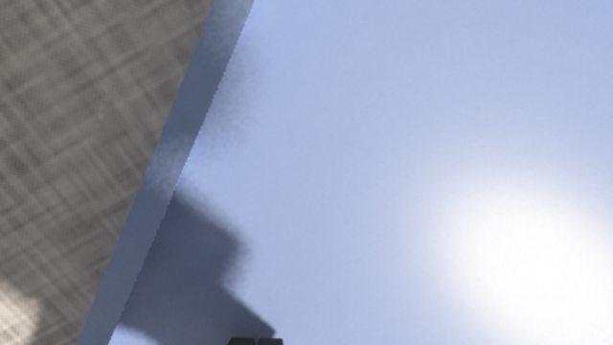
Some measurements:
From where this photo was taken, how far away is the tray at pixel (377, 180), in centimeters?
=> Roughly 10.0 centimeters from the viewpoint.
From where this photo was taken, how far away is pixel (533, 306), in centimeters?
=> Roughly 11.8 centimeters from the viewpoint.
From where this photo was taken, how far away is pixel (306, 208), in centimeters?
=> Roughly 10.1 centimeters from the viewpoint.
From where this photo was taken, how far away is pixel (224, 28), in centimeters?
=> Roughly 7.9 centimeters from the viewpoint.
From where this photo was taken, how far away is pixel (50, 270), in centimeters?
=> Roughly 10.2 centimeters from the viewpoint.
From where this photo was taken, how far away is pixel (245, 132), in centimeters?
=> Roughly 9.3 centimeters from the viewpoint.
Where along the depth axis is pixel (67, 291), counting from the camera, in centimeters?
=> Pixel (67, 291) sits about 10.4 centimeters away.
Distance of pixel (426, 24) from the lens, in centimeters?
=> Somewhere near 9.0 centimeters.
